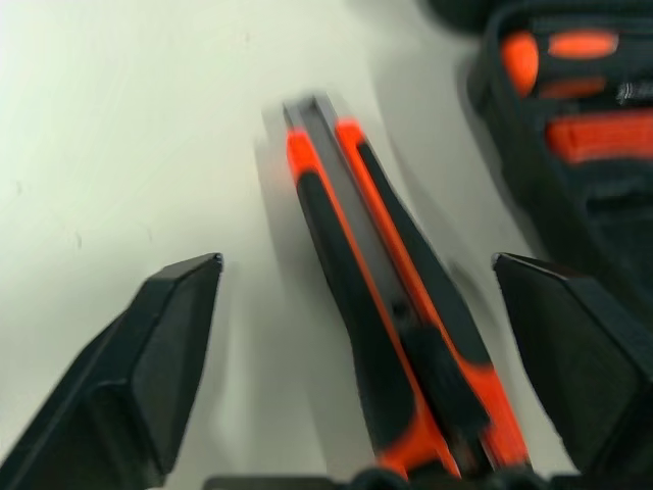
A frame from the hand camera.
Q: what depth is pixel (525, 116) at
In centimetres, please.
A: 13.5
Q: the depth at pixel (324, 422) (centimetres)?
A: 10.3
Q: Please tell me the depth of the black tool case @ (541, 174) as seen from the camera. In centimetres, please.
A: 12.7
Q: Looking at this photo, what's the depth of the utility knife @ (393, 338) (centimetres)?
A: 10.4
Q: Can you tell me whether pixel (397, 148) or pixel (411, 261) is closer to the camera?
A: pixel (411, 261)
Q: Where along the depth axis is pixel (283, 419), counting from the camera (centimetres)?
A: 10.3
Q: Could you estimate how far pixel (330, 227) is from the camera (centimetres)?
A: 11.8
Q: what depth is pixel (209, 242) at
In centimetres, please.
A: 12.2
